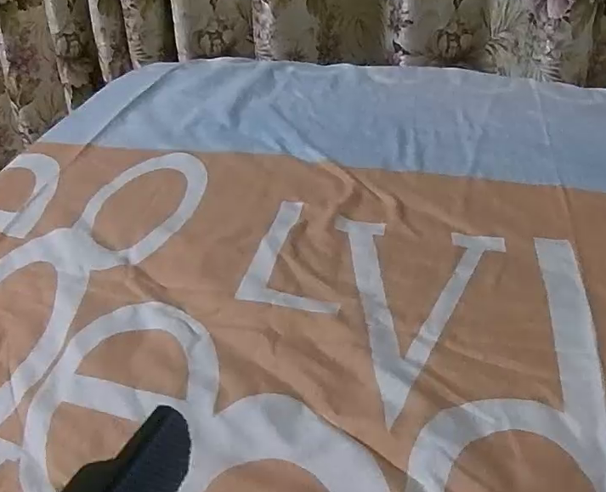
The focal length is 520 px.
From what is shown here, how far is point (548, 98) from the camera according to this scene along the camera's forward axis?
1.682ft

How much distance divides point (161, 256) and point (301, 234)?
0.318 ft

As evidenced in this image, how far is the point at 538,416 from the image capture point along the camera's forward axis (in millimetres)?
220

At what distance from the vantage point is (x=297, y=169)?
0.42m

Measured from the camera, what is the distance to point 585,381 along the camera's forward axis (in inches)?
8.99

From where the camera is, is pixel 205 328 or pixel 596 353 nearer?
pixel 596 353

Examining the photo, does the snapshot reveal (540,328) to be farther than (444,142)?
No

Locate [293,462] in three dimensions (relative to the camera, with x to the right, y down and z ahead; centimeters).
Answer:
(-0.7, 9.6, 22.1)

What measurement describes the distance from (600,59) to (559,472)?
743 mm

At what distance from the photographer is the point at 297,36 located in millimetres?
771

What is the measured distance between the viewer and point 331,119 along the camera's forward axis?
0.49m

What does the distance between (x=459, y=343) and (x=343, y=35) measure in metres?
0.70

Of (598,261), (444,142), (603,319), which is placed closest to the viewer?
(603,319)

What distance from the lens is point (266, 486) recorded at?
0.21 metres

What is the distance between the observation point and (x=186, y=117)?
1.700 ft

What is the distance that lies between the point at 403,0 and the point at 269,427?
2.253 ft

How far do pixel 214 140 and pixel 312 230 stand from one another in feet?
0.56

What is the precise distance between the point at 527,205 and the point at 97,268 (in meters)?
0.31

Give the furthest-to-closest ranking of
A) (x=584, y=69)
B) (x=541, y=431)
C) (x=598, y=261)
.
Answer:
1. (x=584, y=69)
2. (x=598, y=261)
3. (x=541, y=431)

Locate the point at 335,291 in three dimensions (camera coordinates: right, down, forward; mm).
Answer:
(19, 26, 307)

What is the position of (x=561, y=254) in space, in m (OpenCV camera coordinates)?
(0.167, 0.005, 0.310)

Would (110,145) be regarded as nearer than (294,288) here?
No

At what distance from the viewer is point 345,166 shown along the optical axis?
42.1 cm
